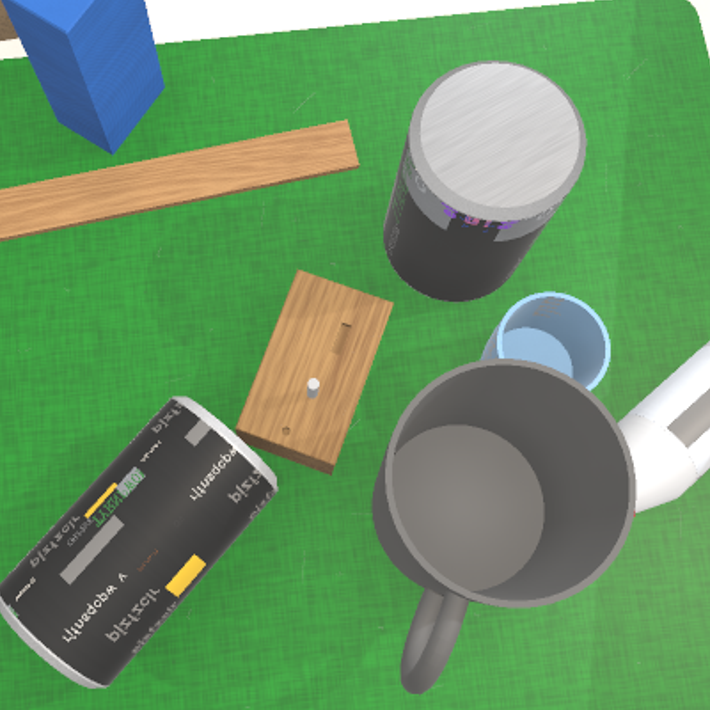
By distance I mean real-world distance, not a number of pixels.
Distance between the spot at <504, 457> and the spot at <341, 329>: 10.3cm
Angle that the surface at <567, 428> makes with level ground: 87°
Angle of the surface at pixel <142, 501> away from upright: 82°
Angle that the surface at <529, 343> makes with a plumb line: 90°
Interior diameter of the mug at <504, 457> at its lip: 9.0cm
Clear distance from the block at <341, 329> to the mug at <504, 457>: 2.0cm
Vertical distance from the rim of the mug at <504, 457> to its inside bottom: 9.9cm
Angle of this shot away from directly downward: 16°
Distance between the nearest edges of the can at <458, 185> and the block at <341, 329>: 2.2cm
